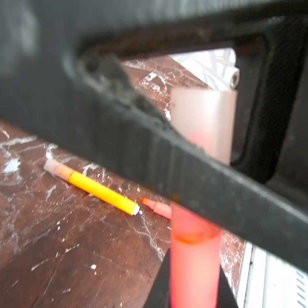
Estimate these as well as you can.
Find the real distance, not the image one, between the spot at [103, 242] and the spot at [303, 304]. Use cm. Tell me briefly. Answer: Roughly 32.0 centimetres in a straight line.
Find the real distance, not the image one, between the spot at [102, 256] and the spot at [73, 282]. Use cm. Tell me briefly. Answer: Roughly 3.4 centimetres in a straight line.
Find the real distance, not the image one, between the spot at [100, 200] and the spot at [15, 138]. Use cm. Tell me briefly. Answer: Roughly 14.5 centimetres in a straight line.
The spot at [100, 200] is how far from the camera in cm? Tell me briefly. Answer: 27.5 centimetres.
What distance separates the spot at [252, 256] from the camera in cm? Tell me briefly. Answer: Close to 28.2 centimetres.
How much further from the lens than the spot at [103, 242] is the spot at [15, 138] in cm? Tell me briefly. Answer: The spot at [15, 138] is 5.7 centimetres farther back.
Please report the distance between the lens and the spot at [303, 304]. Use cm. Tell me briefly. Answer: That's 25.0 centimetres.
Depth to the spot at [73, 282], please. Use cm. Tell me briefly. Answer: Approximately 21.5 centimetres.
